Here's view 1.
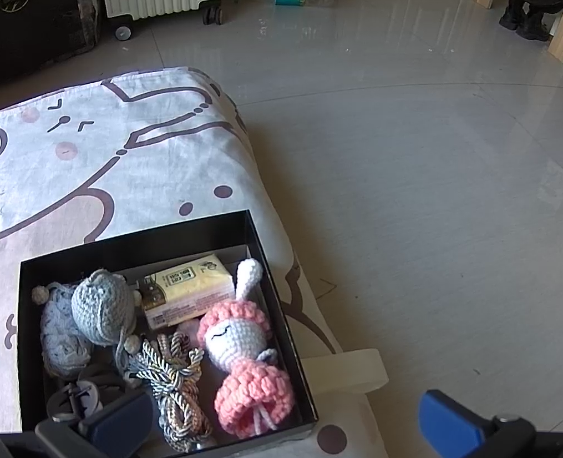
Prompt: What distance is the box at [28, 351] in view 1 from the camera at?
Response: The camera is 26 cm from the box at [28, 351] in view 1.

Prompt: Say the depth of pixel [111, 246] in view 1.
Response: Roughly 32 cm.

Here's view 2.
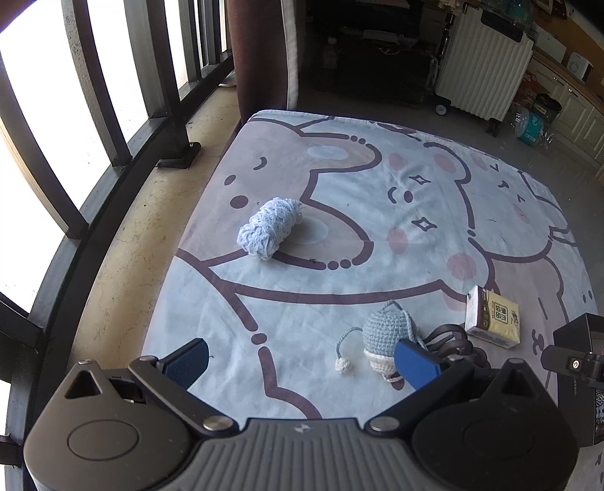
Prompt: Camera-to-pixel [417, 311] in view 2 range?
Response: Depth: 29 cm.

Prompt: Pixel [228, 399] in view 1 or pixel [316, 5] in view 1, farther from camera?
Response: Pixel [316, 5] in view 1 is more distant.

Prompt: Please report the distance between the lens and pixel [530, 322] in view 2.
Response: I'd estimate 29 cm.

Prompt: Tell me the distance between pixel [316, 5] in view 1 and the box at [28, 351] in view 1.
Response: The distance is about 136 cm.

